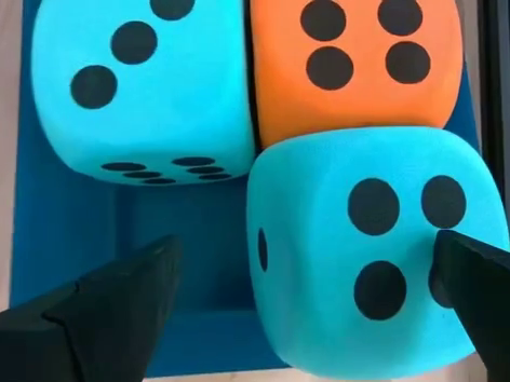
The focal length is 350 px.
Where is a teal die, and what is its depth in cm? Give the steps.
Pixel: (139, 59)
Edges: (34, 92), (246, 92)
Apparent size = 246 − 34 = 212 px
Physical size ≈ 7.6 cm
Distance = focal length × physical size / apparent size = 350 × 7.6 / 212 = 12.5 cm
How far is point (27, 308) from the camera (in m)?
0.06
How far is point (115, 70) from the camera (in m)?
0.12
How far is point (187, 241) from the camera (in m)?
0.20
